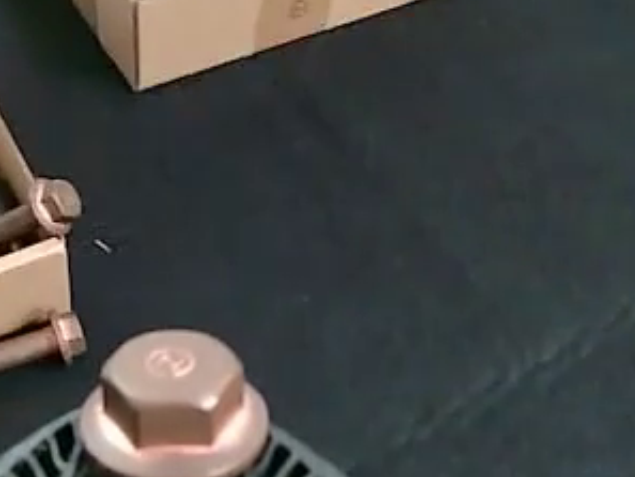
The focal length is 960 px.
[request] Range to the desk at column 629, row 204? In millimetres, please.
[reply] 430
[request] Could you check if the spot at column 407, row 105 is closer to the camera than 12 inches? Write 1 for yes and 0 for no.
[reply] 0
